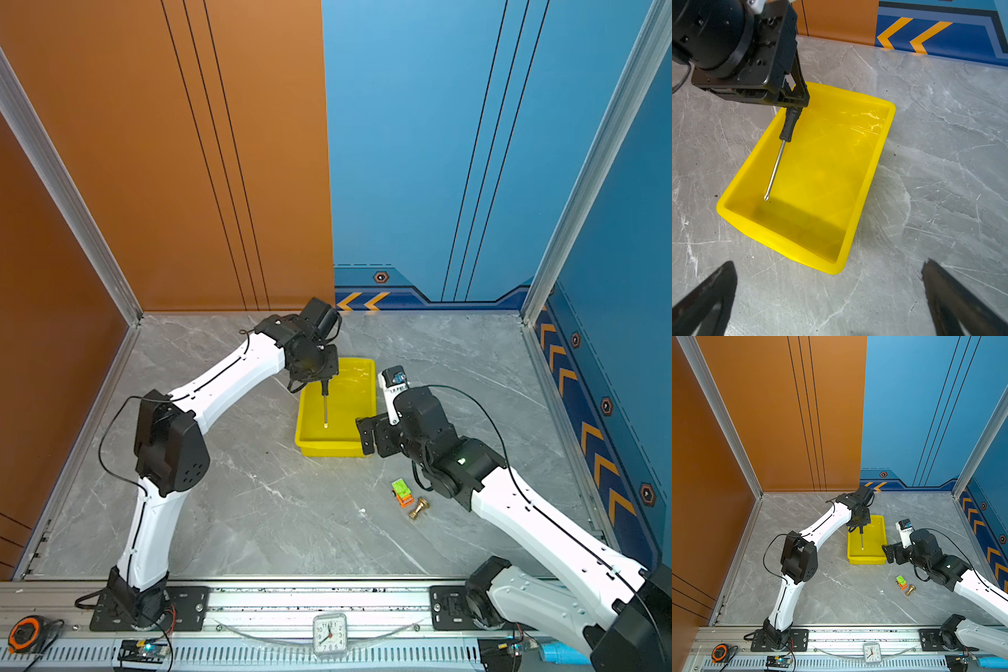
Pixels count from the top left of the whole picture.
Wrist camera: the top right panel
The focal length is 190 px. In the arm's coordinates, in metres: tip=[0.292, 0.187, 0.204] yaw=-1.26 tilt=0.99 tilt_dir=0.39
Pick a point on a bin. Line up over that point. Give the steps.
Bin: pixel (799, 256)
Spot straight below the gripper: (847, 278)
Error right in the picture ≈ -0.050 m
Error up in the picture ≈ 0.019 m
Picture right, in the arm's axes = (cos(yaw), sin(yaw)) = (cos(-1.26), sin(-1.26)) = (0.306, -0.952)
Picture up, in the arm's axes = (-sin(yaw), cos(yaw)) = (0.952, 0.306)
Move = error right × picture right + error up × picture up = -0.050 × (0.306, -0.952) + 0.019 × (0.952, 0.306) = (0.003, 0.053) m
Target = tip + move = (0.292, 0.187) + (0.003, 0.053) = (0.295, 0.240) m
Distance to move = √(0.003² + 0.053²) = 0.053 m
Lined up before moving (within 0.02 m)? 0.053 ≥ 0.02, so no
